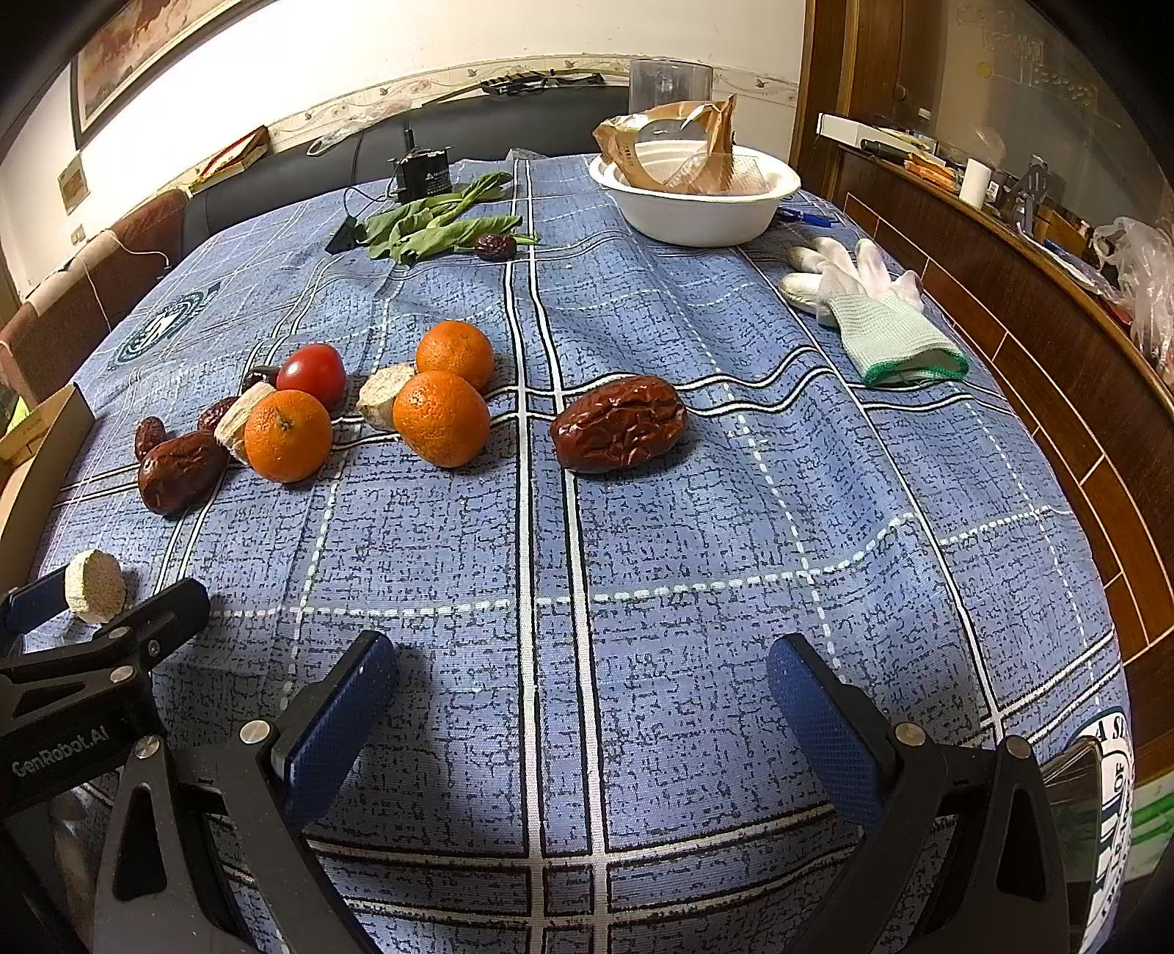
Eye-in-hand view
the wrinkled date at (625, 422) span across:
27 mm
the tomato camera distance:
160 mm
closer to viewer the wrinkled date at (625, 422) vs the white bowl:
the wrinkled date
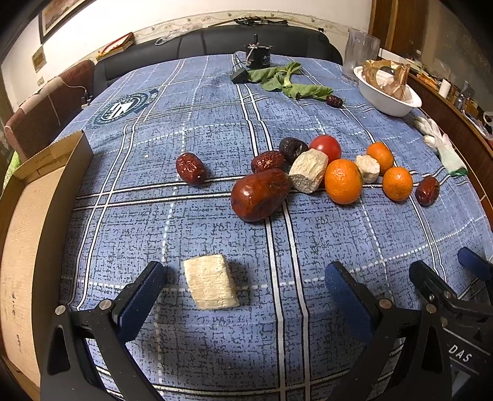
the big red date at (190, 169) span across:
21 mm
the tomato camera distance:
146 mm
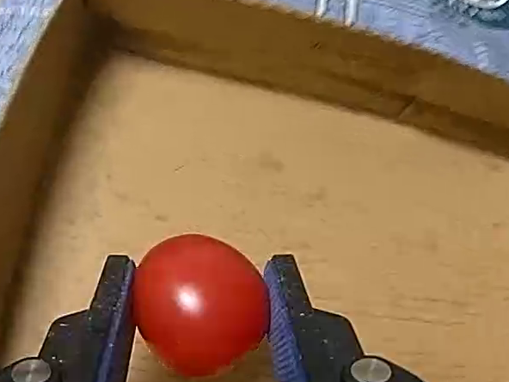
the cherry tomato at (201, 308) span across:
28 mm
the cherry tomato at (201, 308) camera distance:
103 mm
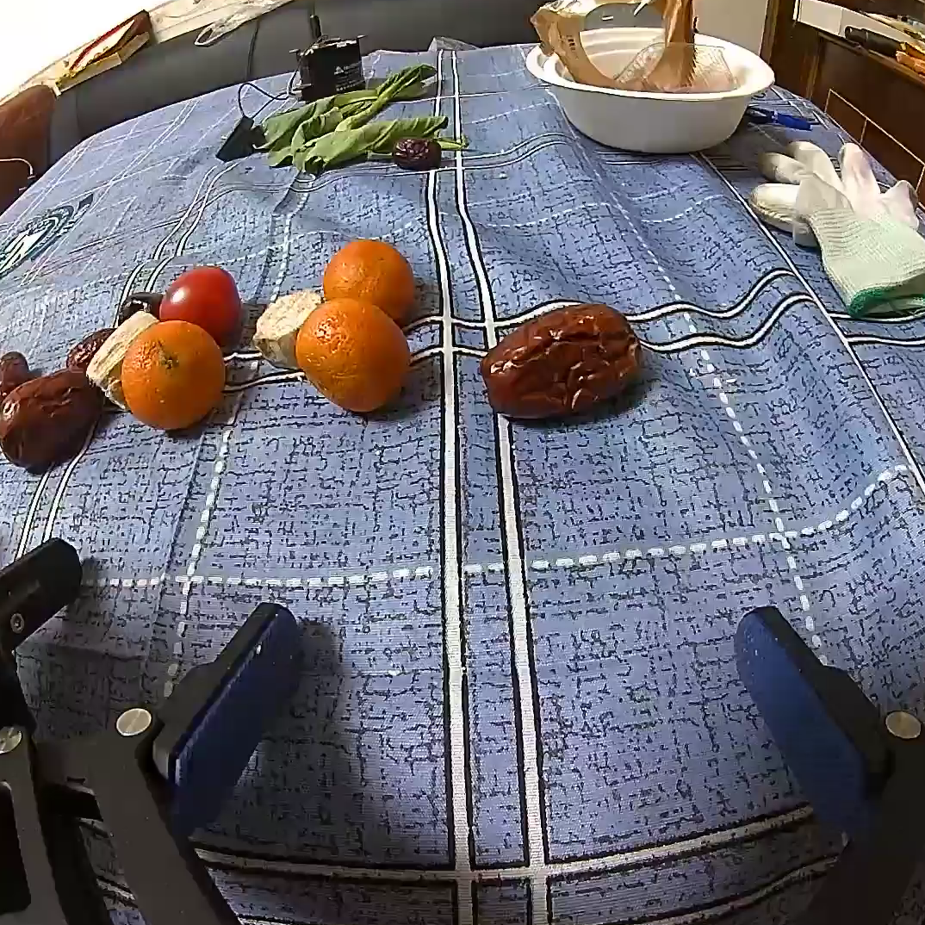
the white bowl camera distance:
239 mm
